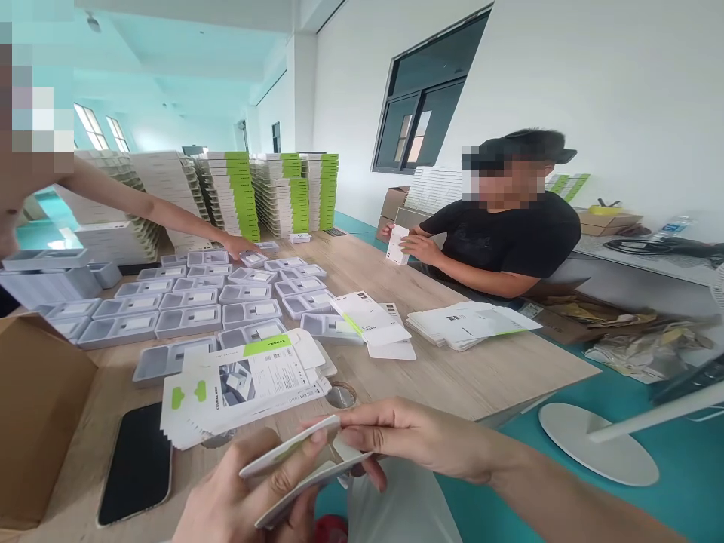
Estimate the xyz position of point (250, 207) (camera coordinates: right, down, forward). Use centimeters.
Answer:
(-46.3, -35.6, 88.1)

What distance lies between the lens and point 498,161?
83.9cm

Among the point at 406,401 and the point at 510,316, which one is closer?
the point at 406,401

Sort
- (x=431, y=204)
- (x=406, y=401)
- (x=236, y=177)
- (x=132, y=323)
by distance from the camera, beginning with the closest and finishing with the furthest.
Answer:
(x=406, y=401)
(x=132, y=323)
(x=236, y=177)
(x=431, y=204)

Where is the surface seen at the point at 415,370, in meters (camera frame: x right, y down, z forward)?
(0.092, 0.252, 0.494)

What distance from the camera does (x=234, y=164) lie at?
2.486ft

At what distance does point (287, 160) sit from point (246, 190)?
0.28m

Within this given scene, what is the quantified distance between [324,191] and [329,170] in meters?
0.12

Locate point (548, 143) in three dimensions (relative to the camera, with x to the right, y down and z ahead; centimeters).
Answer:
(48.3, -46.2, 78.1)

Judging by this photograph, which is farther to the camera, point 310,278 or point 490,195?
point 490,195

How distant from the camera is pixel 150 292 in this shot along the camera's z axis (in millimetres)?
533

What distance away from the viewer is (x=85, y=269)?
1.544 ft

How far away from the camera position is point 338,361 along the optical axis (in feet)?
1.57

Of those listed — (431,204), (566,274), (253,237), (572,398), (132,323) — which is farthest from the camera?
(431,204)

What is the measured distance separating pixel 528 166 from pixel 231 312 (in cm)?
99.8

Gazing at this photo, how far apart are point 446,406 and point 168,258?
96.1 cm

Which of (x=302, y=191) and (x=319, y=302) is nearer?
(x=319, y=302)

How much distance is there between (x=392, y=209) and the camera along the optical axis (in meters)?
2.59

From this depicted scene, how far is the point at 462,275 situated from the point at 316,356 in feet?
2.03

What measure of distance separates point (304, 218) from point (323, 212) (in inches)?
6.42

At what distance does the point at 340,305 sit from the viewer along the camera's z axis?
0.56m

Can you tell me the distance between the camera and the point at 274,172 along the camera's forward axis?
93.7 cm

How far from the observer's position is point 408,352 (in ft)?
1.64
